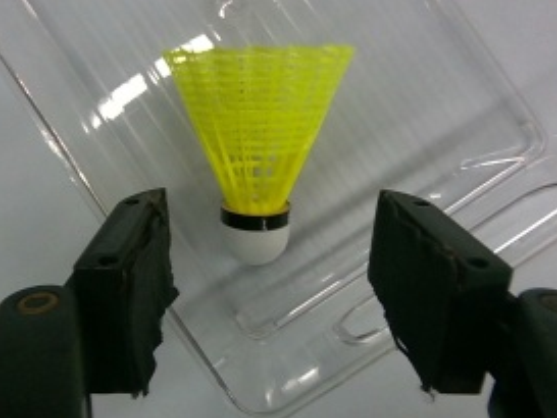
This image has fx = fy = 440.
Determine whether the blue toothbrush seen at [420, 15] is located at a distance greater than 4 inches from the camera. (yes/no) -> No blue toothbrush in view, so I can't say.
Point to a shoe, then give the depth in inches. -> I don't see the shoe anywhere in the frame.
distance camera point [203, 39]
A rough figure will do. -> I'd say 7 inches.
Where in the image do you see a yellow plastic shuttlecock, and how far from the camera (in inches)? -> [262, 139], 6 inches
